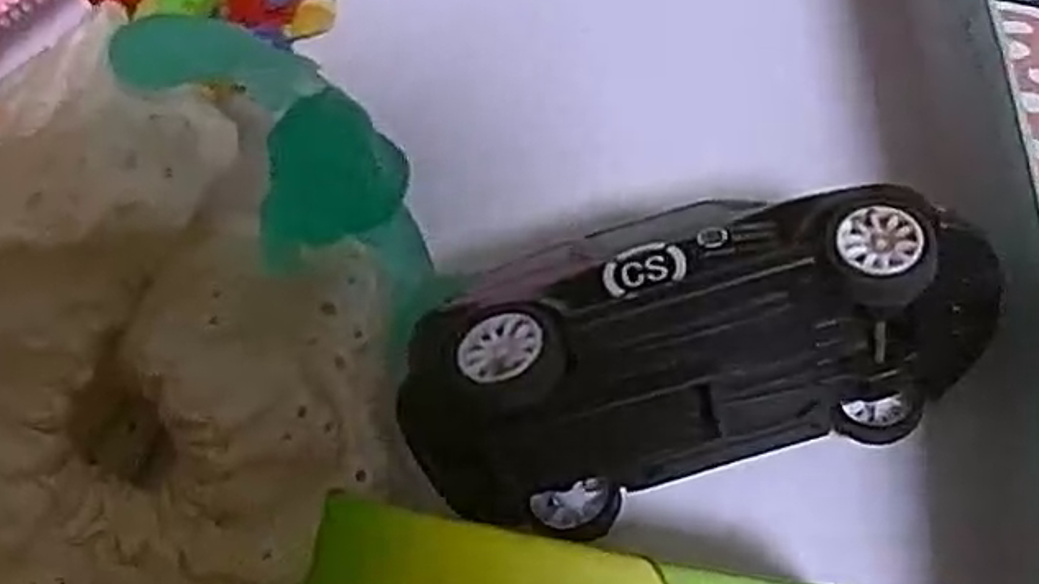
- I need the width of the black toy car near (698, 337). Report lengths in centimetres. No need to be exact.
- I'd put it at 3 cm.
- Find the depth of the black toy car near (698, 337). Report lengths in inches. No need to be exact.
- Maybe 4 in.
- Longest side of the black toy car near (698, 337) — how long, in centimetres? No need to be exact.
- Roughly 7 cm.
